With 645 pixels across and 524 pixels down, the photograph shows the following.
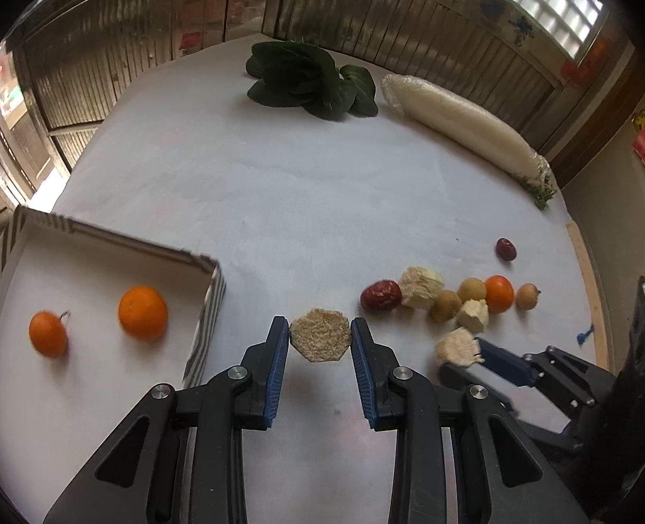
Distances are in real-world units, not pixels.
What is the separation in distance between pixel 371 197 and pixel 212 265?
0.15 m

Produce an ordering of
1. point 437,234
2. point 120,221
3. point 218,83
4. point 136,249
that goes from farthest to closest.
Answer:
1. point 218,83
2. point 437,234
3. point 120,221
4. point 136,249

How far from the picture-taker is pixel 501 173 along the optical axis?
1.026 ft

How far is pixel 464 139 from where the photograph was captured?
0.958 ft

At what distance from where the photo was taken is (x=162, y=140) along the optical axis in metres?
0.20

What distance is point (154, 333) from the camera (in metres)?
0.12

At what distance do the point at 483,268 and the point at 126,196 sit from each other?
0.33 m

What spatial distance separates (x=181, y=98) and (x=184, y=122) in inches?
2.48

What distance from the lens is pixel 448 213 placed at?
233mm

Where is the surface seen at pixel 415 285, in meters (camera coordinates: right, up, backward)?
(0.060, -0.015, -0.158)

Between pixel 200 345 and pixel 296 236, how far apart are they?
0.329 feet

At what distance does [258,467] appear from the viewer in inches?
4.33

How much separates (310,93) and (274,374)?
295 millimetres

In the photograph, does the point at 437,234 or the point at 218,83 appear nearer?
the point at 437,234

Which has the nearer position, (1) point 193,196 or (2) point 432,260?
(1) point 193,196

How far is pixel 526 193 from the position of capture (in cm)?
31.6

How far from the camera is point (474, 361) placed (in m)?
0.14

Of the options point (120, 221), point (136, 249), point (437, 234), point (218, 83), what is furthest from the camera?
point (218, 83)

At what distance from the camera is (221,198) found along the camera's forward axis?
7.18 inches

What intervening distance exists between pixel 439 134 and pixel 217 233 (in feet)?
1.04

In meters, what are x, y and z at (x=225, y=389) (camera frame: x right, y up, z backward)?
(-0.030, -0.039, -0.069)

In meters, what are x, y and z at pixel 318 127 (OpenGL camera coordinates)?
(-0.004, 0.141, -0.245)

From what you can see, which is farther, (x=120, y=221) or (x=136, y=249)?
(x=120, y=221)
